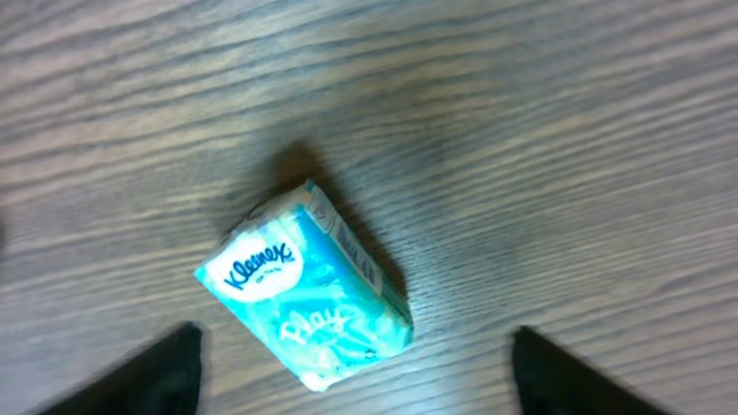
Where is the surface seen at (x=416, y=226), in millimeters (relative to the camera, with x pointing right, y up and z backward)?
(21, -9, -154)

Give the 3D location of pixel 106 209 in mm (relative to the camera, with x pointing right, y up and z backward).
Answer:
(-107, -1, -153)

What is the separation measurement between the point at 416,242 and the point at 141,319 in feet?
0.445

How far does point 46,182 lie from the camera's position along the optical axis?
148 millimetres

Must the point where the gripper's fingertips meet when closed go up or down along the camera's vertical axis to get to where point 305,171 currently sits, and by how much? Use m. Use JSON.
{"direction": "up", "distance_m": 0.048}

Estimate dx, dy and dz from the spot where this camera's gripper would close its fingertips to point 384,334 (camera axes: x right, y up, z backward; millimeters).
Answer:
(7, -13, -43)

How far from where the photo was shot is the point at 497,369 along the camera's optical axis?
187 millimetres

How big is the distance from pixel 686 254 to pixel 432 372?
0.409 feet

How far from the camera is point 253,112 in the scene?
136 millimetres

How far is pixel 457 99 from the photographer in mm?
133

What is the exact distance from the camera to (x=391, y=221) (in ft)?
0.503

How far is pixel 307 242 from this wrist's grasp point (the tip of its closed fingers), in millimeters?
42

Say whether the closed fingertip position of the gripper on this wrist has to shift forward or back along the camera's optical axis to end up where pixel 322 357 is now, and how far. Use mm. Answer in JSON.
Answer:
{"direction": "forward", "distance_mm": 47}

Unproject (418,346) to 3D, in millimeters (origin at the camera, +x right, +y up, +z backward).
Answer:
(25, -68, -181)

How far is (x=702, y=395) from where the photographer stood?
0.192 m

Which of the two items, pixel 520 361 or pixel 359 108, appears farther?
pixel 359 108

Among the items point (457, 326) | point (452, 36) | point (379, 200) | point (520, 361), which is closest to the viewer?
point (520, 361)

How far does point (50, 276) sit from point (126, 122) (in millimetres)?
87

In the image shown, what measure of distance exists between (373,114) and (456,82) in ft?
0.102

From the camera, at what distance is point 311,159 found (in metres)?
0.143

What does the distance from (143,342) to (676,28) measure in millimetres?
254

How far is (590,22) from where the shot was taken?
4.80 inches

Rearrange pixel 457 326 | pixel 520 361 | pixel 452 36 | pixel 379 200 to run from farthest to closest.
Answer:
pixel 457 326 → pixel 379 200 → pixel 452 36 → pixel 520 361

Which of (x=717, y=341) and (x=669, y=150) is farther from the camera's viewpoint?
(x=717, y=341)

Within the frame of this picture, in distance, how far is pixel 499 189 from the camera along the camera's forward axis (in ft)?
0.481

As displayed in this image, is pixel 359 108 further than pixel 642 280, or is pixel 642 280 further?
pixel 642 280

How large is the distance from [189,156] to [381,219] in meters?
0.078
